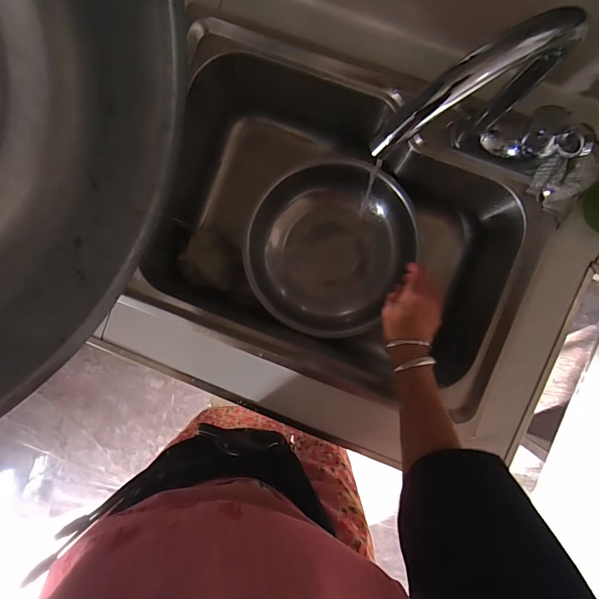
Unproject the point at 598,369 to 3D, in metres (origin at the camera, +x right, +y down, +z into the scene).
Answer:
(0.695, 0.163, 0.853)

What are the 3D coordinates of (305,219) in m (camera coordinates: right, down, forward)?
(0.011, -0.147, 0.676)

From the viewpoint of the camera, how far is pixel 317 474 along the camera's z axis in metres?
0.528

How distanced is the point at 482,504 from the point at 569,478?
74.3cm

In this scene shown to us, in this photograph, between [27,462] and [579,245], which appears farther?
[27,462]

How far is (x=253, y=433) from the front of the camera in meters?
0.453

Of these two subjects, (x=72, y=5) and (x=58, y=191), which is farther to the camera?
(x=58, y=191)

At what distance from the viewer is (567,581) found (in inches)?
10.17

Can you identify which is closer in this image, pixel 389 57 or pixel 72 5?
pixel 72 5

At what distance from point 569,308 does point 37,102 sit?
65.7 centimetres

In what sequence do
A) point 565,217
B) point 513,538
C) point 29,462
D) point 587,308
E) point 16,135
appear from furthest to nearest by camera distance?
point 29,462 → point 587,308 → point 565,217 → point 16,135 → point 513,538

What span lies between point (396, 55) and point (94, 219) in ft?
1.466

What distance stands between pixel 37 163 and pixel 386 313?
43.5cm

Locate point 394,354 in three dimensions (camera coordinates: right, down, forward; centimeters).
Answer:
(12.2, 7.0, 46.9)

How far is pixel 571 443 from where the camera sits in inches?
34.49

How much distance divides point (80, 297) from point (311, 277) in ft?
1.346

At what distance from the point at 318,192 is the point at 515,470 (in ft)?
3.970

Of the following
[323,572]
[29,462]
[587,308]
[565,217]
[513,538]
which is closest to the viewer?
[323,572]

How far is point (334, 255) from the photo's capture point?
68.9 cm

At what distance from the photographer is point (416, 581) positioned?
327 millimetres

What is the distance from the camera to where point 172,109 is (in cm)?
38.1

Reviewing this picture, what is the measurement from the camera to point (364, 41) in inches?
20.27

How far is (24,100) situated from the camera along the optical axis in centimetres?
34.5
